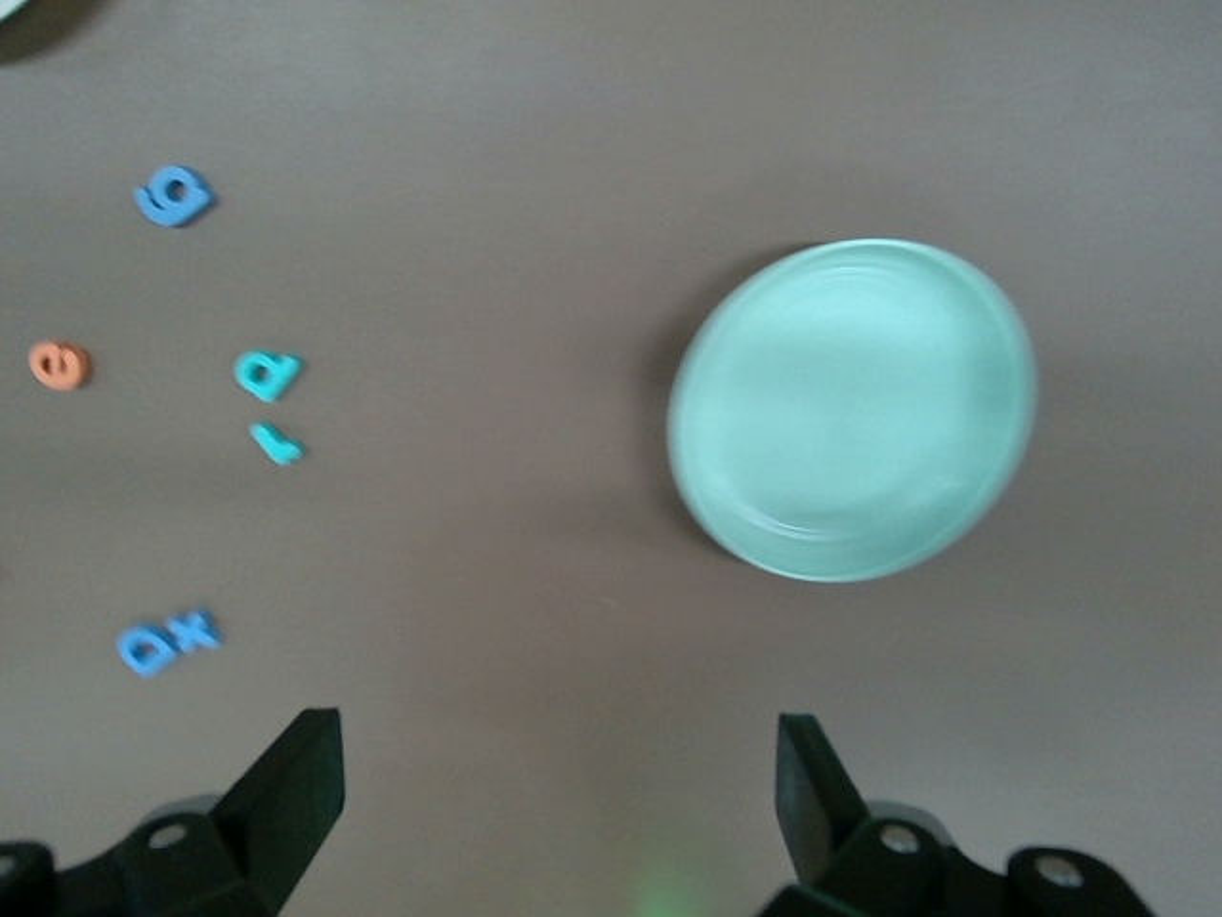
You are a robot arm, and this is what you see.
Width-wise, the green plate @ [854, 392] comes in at 20 centimeters.
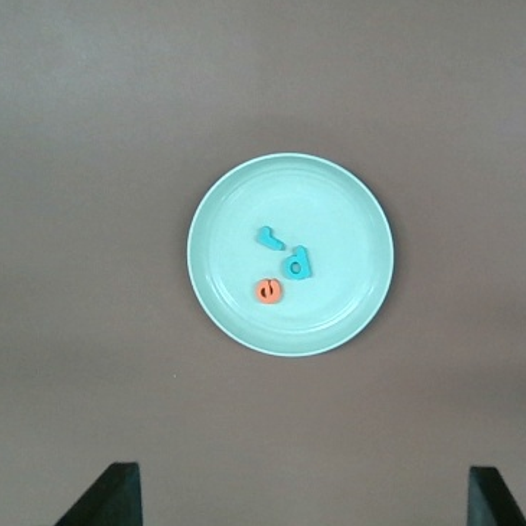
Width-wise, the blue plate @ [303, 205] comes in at 20 centimeters.
